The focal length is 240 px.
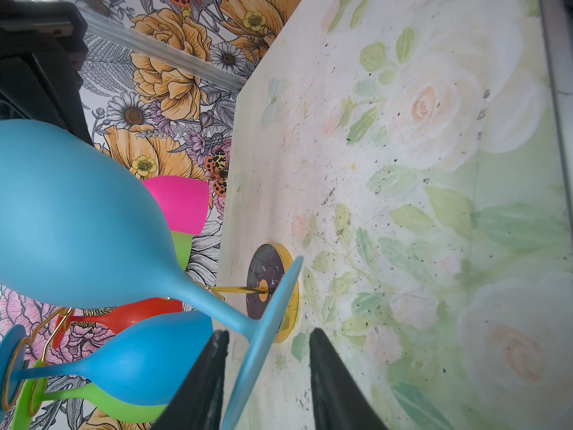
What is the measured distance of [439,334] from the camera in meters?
0.210

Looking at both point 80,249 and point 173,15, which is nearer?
point 80,249

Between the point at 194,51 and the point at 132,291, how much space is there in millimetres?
845

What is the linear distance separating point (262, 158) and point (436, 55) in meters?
0.377

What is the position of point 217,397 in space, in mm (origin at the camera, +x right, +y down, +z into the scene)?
(-21, 51, 72)

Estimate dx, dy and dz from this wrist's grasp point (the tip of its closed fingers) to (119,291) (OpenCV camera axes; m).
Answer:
(-0.071, -0.014, 0.015)

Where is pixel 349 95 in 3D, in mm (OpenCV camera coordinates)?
(86, -154, 335)

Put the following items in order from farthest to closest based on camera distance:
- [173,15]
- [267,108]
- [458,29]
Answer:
[173,15] > [267,108] > [458,29]

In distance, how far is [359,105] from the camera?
0.318 m

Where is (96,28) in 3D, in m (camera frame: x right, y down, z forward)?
(-0.544, -0.497, 0.634)

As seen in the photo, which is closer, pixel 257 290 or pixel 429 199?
pixel 429 199

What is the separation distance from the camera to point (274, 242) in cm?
46.0

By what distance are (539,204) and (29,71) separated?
0.325m

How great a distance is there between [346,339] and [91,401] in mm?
312

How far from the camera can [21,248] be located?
9.7 centimetres

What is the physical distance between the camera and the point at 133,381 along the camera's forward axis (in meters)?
0.210

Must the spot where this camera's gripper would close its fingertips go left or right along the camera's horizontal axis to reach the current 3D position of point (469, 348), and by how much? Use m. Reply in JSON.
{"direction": "right", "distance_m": 0.142}

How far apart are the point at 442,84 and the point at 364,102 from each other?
94 millimetres

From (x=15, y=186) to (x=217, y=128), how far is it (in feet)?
2.567

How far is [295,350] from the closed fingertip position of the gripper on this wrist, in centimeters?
30.0

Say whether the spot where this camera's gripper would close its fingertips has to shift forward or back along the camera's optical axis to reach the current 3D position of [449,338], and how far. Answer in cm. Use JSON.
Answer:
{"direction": "forward", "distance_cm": 10.7}

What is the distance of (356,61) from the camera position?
334 millimetres

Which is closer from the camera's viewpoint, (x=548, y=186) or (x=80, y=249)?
(x=80, y=249)

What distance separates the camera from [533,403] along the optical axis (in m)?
0.163

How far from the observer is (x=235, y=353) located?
0.538 meters

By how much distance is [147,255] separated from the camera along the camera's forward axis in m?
0.112

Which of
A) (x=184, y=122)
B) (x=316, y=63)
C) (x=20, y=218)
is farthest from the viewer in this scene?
(x=184, y=122)
